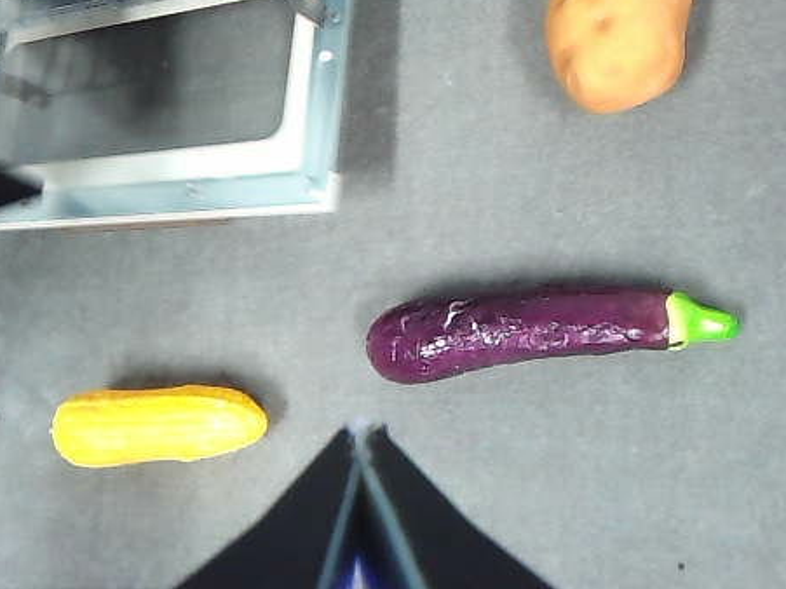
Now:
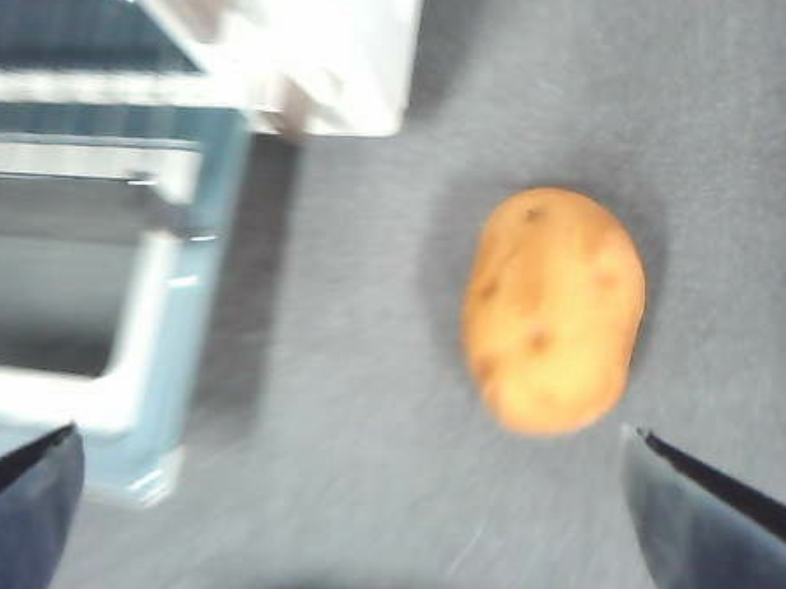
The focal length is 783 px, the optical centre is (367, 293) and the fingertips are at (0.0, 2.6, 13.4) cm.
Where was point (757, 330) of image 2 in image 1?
out of view
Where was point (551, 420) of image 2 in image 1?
[621, 89]
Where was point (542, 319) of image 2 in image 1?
[604, 6]
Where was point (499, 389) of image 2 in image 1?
[577, 73]
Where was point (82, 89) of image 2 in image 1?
out of view
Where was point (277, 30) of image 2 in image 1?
out of view
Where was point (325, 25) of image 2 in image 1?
out of view
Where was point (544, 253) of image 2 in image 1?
out of view
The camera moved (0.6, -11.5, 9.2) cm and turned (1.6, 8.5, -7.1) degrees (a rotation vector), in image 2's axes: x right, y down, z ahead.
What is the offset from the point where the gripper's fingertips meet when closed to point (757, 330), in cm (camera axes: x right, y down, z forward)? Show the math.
Same point in image 1: out of view, so can't triangulate
Depth by eye ≈ 30.8 cm
Right of the camera ≈ 15.2 cm
Down from the camera ≈ 1.4 cm
From the fingertips = (right, down, depth) - fingertips = (15.2, 1.4, 30.8) - (0.0, 2.6, 13.4) = (15.2, -1.2, 17.4) cm
Is that point where the fingertips would close? no
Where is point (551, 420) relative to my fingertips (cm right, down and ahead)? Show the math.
Same point in image 1: (621, 89)
Lens distortion: small
Without the rotation = (621, 89) rotated by (-1.6, -8.5, 7.1) degrees = (517, 144)
Parallax in y = 144 - 420 = -276 px
Pixels from centre = 144 - 293 = -149 px
Depth = (focal length * move down - pixels from centre * move ahead) / parallax = (783 * (-11.5) - (-149) * 9.2) / (-276) = (-9004.5 - (-1370.8)) / (-276) = -7633.7 / (-276) = 27.7 cm
Right of the camera = (x - centre x) * depth / focal length = (551 - 367) * 27.7 / 783 = 6.5 cm
Down from the camera = (y - centre y) * depth / focal length = (420 - 293) * 27.7 / 783 = 4.5 cm
From the fingertips = (right, down, depth) - fingertips = (6.5, 4.5, 27.7) - (0.0, 2.6, 13.4) = (6.5, 1.9, 14.3) cm
Is that point where the fingertips would close? no
